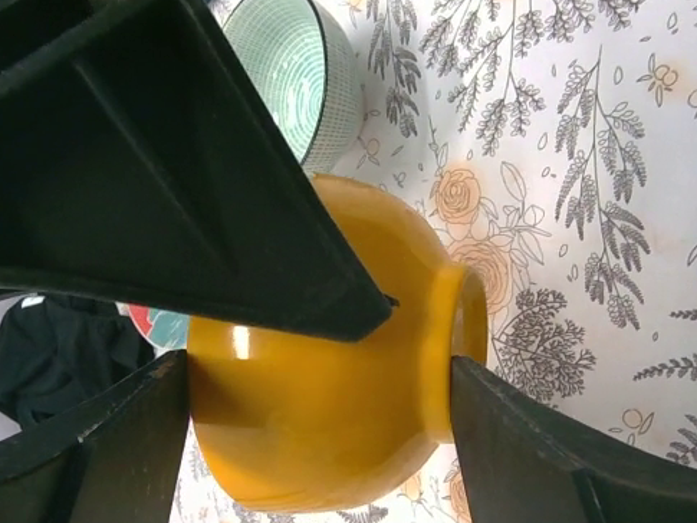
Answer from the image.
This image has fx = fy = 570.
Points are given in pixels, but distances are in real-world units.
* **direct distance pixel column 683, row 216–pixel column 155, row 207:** 7.3 inches.
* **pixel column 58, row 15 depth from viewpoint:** 4.2 inches.
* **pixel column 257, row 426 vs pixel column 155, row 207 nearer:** Pixel column 155, row 207.
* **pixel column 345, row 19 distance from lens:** 13.2 inches.
